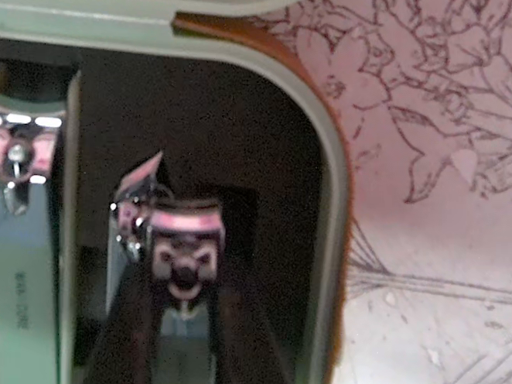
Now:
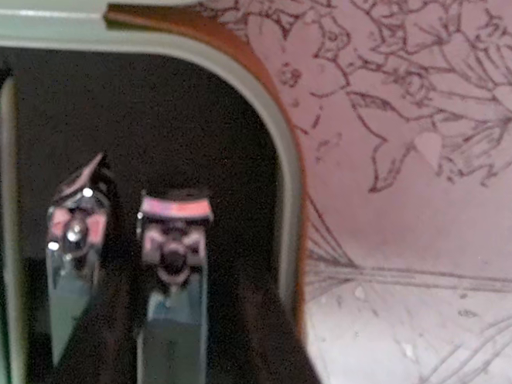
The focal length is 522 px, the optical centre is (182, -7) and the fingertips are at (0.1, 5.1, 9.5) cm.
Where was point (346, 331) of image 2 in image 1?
[375, 335]
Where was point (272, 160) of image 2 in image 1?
[320, 168]
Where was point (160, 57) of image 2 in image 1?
[222, 64]
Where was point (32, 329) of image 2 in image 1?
[81, 314]
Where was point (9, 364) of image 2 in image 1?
[59, 344]
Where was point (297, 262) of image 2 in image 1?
[340, 267]
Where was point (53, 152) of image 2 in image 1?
[114, 148]
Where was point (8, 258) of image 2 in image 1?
[66, 245]
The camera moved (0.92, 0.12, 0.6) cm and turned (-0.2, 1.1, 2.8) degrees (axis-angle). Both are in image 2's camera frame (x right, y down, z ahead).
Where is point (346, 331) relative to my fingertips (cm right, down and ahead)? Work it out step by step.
Same point in image 1: (375, 335)
Lens distortion: small
Corrected for the turn = (375, 335) rotated by (0.2, -1.1, -2.8) degrees = (379, 320)
Disparity in x = 379 - 346 = 33 px
Pixels from centre = 379 - 182 = 197 px
Depth = (focal length * move right - pixels from centre * move ahead) / disparity = (522 * 0.92 - 197 * 0.6) / 33 = (480.24 - 118.2) / 33 = 362.04 / 33 = 11.0 cm
Right of the camera: about 3.5 cm
Down from the camera: about 6.7 cm
From the fingertips = (right, down, depth) - fingertips = (3.5, 6.7, 11.0) - (0.1, 5.1, 9.5) = (3.4, 1.6, 1.5) cm
Between the fingers? no
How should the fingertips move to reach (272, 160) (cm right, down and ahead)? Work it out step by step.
Same point in image 1: (320, 168)
Lens distortion: small
Corrected for the turn = (320, 168) rotated by (0.2, -1.1, -2.8) degrees = (317, 158)
Disparity in x = 317 - 272 = 45 px
Pixels from centre = 317 - 182 = 135 px
Depth = (focal length * move right - pixels from centre * move ahead) / disparity = (522 * 0.92 - 135 * 0.6) / 45 = (480.24 - 81) / 45 = 399.24 / 45 = 8.9 cm
Right of the camera: about 1.5 cm
Down from the camera: about 2.6 cm
From the fingertips = (right, down, depth) - fingertips = (1.5, 2.6, 8.9) - (0.1, 5.1, 9.5) = (1.4, -2.5, -0.6) cm
Between the fingers? no
